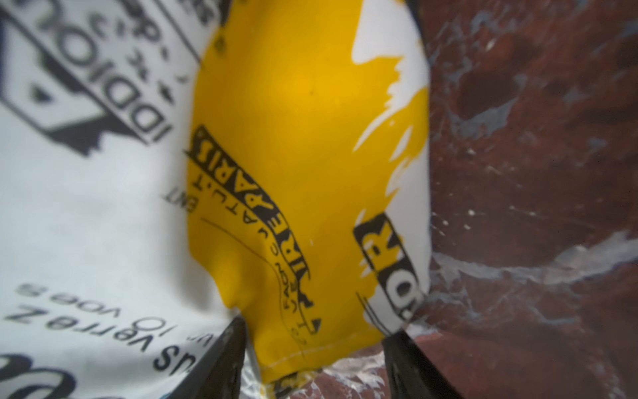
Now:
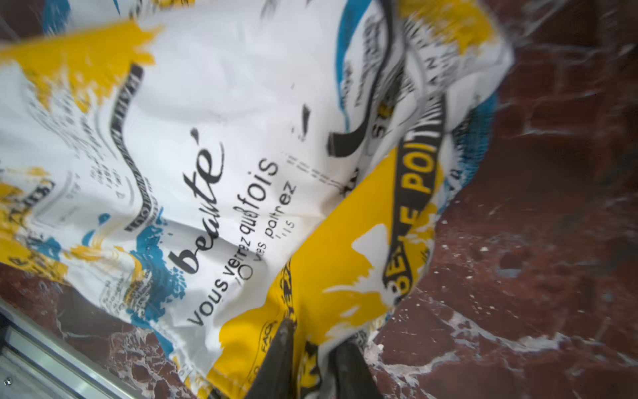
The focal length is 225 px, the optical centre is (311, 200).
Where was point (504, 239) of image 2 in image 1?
[452, 43]
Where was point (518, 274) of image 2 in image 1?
[512, 115]
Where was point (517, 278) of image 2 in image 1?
[512, 126]
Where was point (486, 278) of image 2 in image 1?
[438, 155]
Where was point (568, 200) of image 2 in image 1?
out of view
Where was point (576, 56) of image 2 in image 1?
out of view
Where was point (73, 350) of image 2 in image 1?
out of view
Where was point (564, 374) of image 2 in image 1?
out of view
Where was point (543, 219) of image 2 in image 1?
out of view
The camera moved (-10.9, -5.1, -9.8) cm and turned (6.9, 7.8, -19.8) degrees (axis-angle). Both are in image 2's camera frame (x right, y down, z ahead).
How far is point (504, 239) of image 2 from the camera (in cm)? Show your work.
Match in image 1: (452, 43)
Lens distortion: small, but non-square pixels can throw off triangulation
Depth ≈ 17.9 cm
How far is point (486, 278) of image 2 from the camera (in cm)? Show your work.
Match in image 1: (438, 155)
Lens distortion: small
Without the rotation = (438, 155) rotated by (-6.9, -7.8, 19.8) degrees = (403, 221)
Parallax in x = 403 − 486 = -83 px
Pixels from centre = 403 − 311 = 92 px
Depth = (focal length × move right − pixels from centre × move ahead) ÷ parallax = (225 × (-10.9) − 92 × (-9.8)) ÷ (-83) = (-2452.5 − (-901.6)) ÷ (-83) = -1550.9 ÷ (-83) = 18.7 cm
